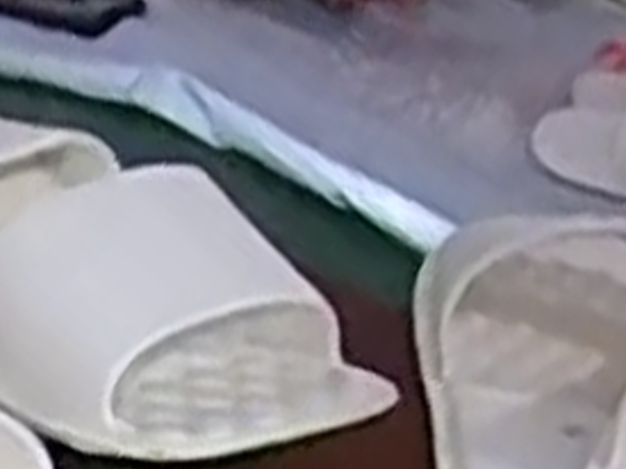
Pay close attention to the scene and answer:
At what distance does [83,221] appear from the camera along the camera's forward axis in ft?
1.906

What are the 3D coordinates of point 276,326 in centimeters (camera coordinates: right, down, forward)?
(-1.2, 2.9, 58.0)

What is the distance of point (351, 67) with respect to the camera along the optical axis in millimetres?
1122

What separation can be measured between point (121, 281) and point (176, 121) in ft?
1.537

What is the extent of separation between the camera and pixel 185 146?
1.043 meters

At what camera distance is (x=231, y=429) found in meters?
0.512

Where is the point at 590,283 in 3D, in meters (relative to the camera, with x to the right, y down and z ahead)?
(0.105, 0.018, 0.691)

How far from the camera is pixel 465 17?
4.494 feet

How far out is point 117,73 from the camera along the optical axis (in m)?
1.057

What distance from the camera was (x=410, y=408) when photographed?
59.5 centimetres

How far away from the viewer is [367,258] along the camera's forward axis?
3.152ft

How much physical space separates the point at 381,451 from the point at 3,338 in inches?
4.84

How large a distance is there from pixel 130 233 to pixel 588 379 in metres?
0.163

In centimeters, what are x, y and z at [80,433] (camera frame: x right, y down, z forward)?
(-6.7, 5.7, 52.2)

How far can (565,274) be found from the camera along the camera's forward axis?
2.290ft
